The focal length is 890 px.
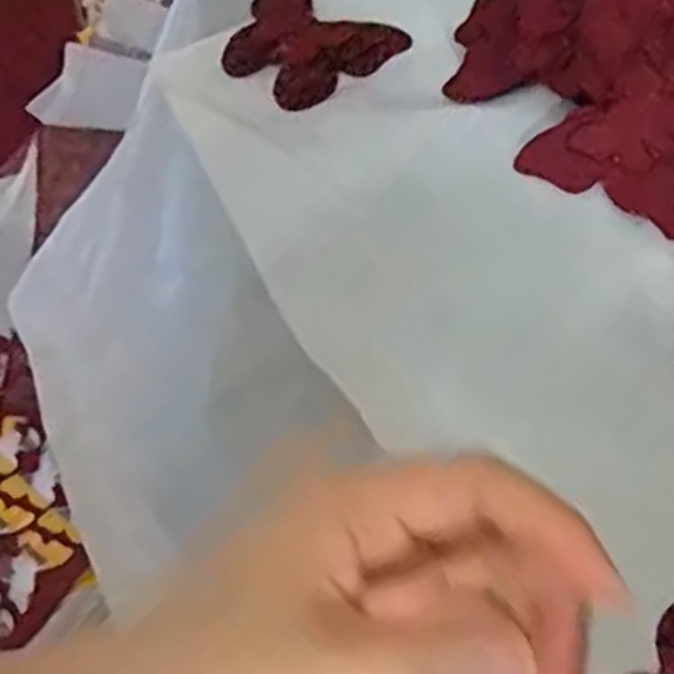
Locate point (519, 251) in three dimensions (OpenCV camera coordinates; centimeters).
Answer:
(8.0, -3.7, 39.0)

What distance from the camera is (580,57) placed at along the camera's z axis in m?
0.398

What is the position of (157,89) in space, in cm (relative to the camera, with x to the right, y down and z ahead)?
(-9.4, -13.1, 48.4)

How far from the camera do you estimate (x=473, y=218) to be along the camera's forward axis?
398 mm

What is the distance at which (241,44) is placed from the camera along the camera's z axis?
1.499 ft

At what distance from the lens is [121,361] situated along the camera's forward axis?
17.75 inches

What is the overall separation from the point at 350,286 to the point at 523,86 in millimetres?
131

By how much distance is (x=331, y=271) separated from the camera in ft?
1.296

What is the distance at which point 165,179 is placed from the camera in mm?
465

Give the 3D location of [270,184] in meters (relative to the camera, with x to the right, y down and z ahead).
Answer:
(-0.031, -0.071, 0.424)

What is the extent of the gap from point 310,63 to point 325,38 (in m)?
0.014

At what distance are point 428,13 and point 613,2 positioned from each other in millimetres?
104

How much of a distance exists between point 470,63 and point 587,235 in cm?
10.9

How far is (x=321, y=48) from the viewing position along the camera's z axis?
1.445ft

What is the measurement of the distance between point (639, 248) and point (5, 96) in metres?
1.223

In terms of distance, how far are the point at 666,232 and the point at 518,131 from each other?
83 mm

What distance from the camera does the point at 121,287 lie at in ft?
1.558

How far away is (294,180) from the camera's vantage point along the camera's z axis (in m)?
0.420
